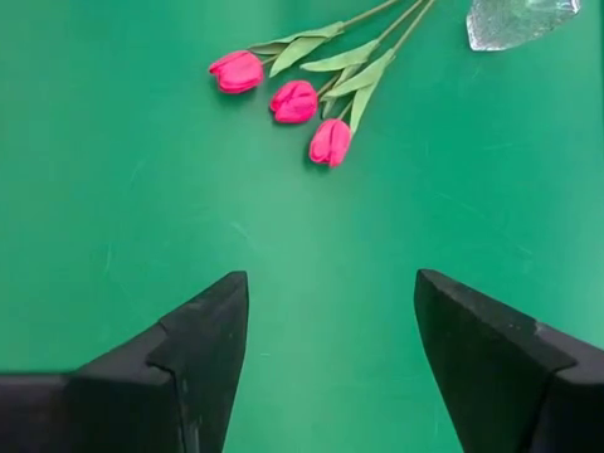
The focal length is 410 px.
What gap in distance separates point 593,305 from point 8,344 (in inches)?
22.86

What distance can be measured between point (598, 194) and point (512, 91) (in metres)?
0.158

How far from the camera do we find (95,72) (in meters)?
0.371

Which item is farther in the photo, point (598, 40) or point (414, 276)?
point (598, 40)

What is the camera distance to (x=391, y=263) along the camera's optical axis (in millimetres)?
411

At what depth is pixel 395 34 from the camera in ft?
1.447

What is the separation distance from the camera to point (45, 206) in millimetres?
344

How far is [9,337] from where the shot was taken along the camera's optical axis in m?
0.323

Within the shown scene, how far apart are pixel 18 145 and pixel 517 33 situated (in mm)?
497

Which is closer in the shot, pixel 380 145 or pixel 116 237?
pixel 116 237

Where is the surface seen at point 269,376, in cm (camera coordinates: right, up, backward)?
(-2.9, -13.5, -36.7)

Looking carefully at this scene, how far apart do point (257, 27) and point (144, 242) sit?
247 mm

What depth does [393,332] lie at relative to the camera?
40.1 centimetres

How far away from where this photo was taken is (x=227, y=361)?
0.083 m

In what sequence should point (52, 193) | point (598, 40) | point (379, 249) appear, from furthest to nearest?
point (598, 40), point (379, 249), point (52, 193)

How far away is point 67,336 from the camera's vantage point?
0.332 metres

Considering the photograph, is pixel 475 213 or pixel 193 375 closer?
pixel 193 375

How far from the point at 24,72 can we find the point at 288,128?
247 mm

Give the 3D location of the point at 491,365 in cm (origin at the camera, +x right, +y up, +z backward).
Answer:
(3.4, -2.5, -7.3)

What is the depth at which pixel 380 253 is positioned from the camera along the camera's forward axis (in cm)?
41.0

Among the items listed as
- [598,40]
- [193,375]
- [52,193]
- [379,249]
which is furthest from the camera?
[598,40]

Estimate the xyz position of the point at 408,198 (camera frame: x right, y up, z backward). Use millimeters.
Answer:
(110, 30, -425)

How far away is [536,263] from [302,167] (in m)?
0.279
